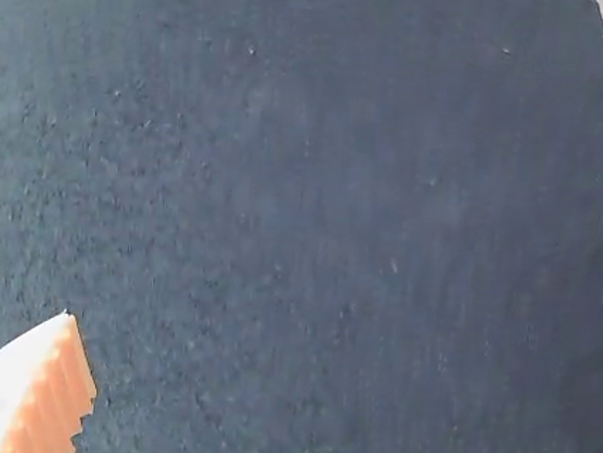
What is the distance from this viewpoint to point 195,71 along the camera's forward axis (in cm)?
31.2

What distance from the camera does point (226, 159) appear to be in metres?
0.299

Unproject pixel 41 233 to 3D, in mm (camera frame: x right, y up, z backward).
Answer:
(-106, -3, -298)

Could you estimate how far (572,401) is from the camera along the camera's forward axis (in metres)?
0.260

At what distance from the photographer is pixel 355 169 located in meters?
0.293

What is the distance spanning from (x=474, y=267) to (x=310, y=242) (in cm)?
6.0

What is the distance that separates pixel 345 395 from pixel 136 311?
3.27 inches

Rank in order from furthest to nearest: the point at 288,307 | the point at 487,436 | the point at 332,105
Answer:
the point at 332,105
the point at 288,307
the point at 487,436

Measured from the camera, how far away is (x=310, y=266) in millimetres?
284

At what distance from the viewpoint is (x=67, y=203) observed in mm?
301

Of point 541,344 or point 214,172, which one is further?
point 214,172

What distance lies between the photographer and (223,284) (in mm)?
285

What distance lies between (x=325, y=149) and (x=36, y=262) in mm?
124

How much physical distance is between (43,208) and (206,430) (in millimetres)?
111

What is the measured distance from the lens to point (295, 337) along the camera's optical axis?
10.90 inches

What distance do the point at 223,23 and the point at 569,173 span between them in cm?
15.4

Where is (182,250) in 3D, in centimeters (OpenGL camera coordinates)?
(-4.5, -0.9, -29.0)

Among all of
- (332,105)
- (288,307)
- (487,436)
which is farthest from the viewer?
(332,105)

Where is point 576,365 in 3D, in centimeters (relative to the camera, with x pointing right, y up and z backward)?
(9.7, -5.0, -26.4)

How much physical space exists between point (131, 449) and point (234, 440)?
0.040 meters

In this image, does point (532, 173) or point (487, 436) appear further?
point (532, 173)

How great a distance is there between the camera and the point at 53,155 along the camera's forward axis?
12.12 inches
